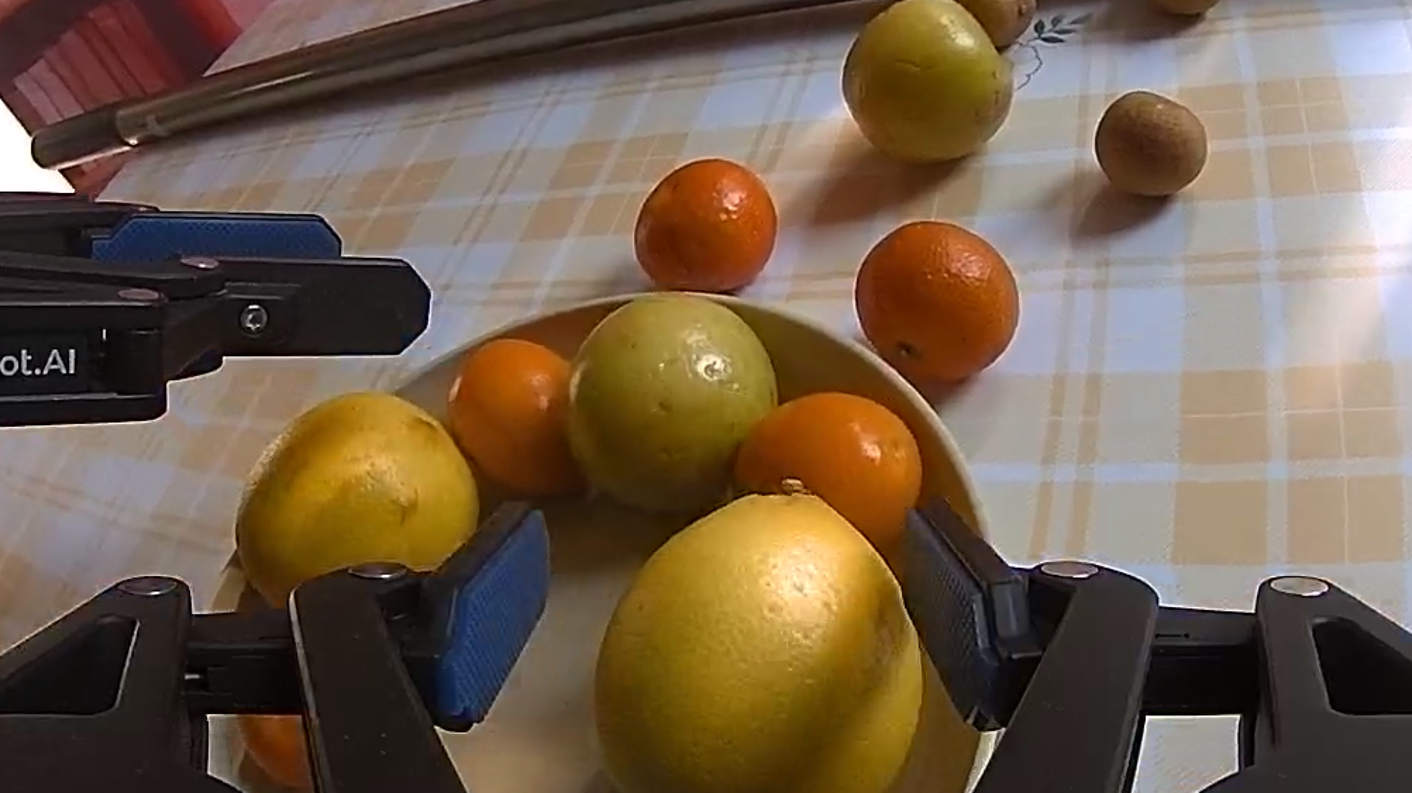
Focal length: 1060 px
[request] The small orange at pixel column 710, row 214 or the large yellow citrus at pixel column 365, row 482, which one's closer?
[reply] large yellow citrus
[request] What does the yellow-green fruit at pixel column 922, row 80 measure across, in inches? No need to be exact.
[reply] 2
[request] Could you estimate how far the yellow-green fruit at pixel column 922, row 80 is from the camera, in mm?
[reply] 272
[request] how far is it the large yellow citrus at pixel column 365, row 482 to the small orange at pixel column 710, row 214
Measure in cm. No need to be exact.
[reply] 11
